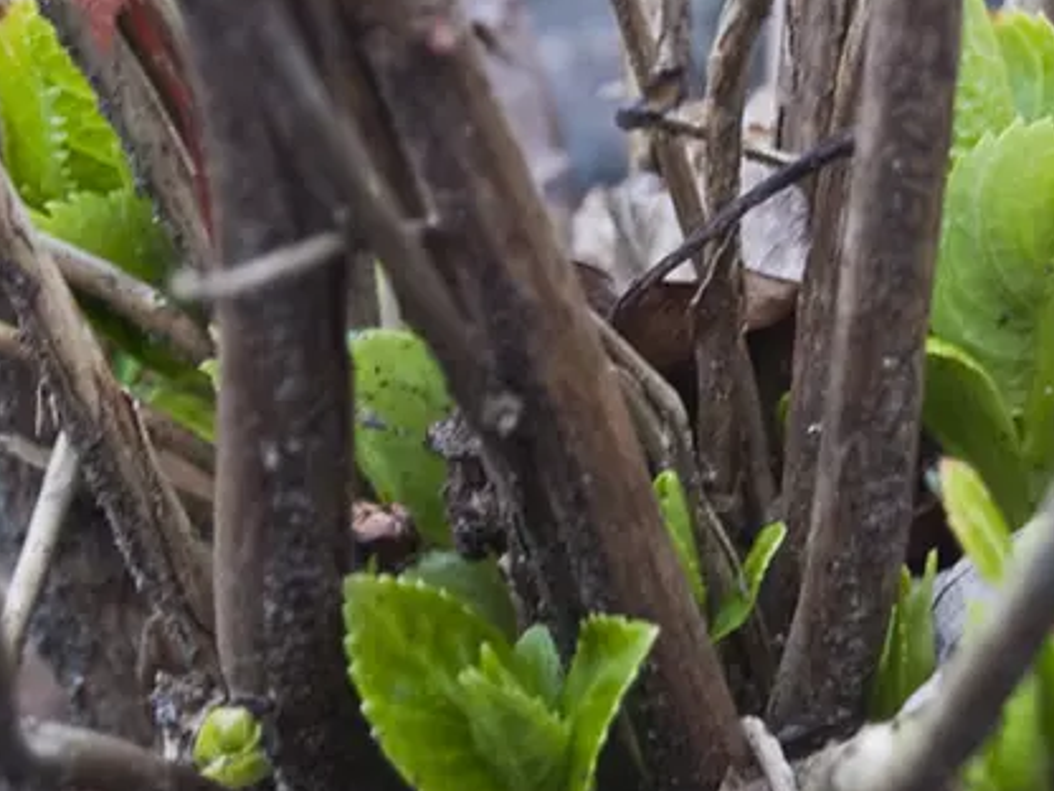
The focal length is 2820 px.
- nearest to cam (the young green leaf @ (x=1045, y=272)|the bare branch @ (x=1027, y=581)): The bare branch.
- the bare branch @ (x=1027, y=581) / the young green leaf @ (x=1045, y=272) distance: 114 mm.
